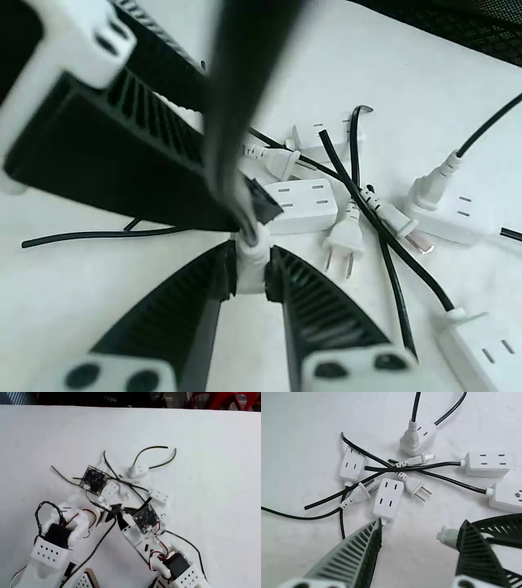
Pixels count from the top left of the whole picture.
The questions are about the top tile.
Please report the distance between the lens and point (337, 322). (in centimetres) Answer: 8.9 cm
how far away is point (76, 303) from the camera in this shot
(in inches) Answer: 8.0 in
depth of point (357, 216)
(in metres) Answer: 0.231 m
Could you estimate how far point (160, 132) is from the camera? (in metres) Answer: 0.079 m
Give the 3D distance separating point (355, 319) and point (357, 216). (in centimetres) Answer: 14.8 cm
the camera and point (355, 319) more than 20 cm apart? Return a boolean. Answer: false
